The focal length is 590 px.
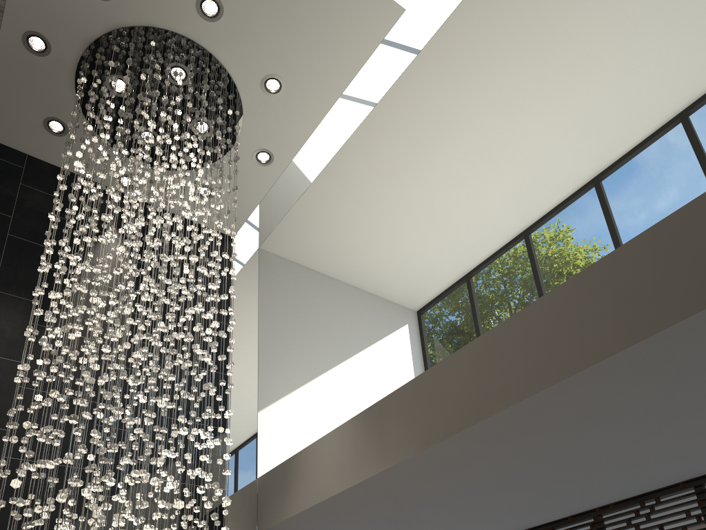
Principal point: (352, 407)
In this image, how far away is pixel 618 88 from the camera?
16.4ft

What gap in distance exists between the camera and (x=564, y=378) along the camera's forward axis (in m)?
2.87

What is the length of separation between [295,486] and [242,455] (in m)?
0.80

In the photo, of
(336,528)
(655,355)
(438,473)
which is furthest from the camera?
(336,528)

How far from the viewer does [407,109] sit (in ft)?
16.6

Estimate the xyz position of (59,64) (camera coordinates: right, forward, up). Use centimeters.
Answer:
(-222, 451, 260)

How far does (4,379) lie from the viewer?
4350mm

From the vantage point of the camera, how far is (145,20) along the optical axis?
4.26 metres

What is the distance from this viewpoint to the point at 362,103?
497 cm

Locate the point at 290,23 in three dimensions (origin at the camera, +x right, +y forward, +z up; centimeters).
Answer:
(-46, 435, 281)

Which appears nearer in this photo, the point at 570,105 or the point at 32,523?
the point at 32,523

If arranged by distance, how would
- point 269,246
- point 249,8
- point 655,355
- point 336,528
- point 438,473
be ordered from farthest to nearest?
point 269,246
point 336,528
point 249,8
point 438,473
point 655,355

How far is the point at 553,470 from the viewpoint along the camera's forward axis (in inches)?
161

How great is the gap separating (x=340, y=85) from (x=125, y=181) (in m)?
2.24

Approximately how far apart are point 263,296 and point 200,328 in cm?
260

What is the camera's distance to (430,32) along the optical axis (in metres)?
4.47

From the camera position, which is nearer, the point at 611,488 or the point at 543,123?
the point at 611,488

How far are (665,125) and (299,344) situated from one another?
3.96 m

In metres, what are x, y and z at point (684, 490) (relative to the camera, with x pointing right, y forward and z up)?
(2.51, 4.50, -0.62)

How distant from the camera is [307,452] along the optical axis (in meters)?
4.69

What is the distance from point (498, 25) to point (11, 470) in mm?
4798

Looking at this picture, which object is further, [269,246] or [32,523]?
[269,246]

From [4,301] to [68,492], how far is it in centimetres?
233
